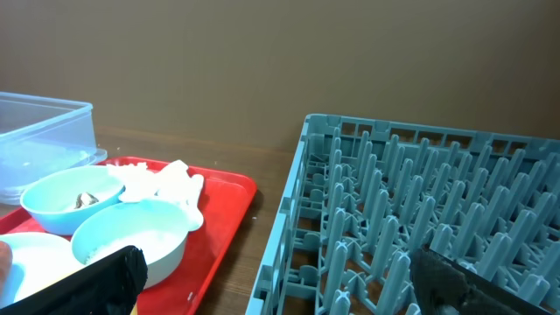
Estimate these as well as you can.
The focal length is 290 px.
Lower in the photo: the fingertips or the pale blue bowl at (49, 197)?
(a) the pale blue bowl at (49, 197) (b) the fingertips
(b) the fingertips
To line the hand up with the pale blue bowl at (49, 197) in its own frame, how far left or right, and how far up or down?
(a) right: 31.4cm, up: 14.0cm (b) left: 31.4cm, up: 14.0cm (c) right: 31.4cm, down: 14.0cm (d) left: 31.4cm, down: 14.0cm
(d) left: 31.4cm, down: 14.0cm
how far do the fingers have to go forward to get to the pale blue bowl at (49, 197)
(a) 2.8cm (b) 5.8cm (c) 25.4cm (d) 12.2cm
(c) 25.4cm
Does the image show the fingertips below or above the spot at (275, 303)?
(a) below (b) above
(b) above
